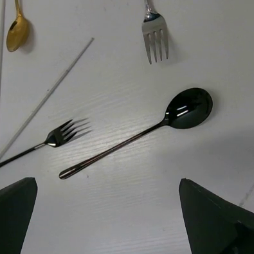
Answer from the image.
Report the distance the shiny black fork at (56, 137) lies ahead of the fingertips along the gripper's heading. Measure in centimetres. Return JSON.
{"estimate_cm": 14.7}
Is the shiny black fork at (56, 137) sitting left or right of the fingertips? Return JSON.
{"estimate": "left"}
